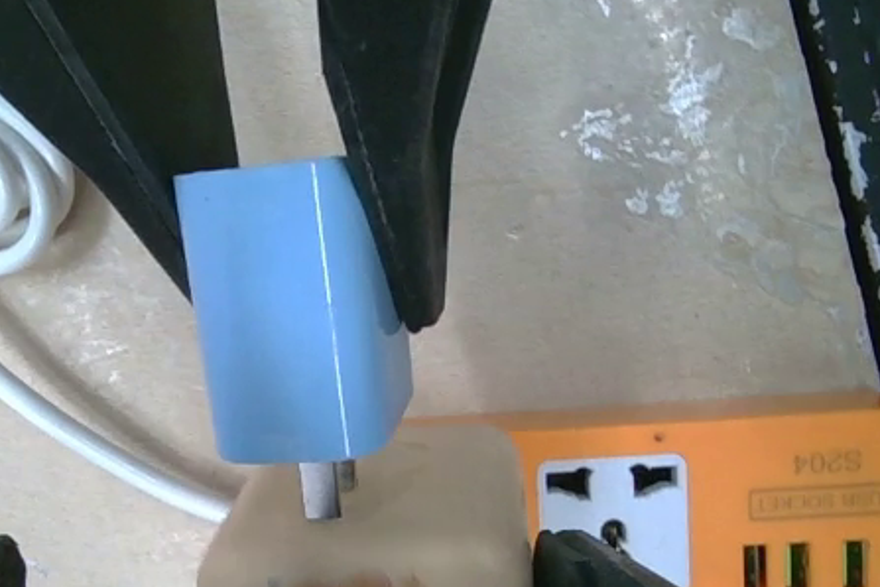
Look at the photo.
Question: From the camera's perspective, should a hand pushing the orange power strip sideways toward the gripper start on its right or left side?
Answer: right

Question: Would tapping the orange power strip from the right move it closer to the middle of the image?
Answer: yes

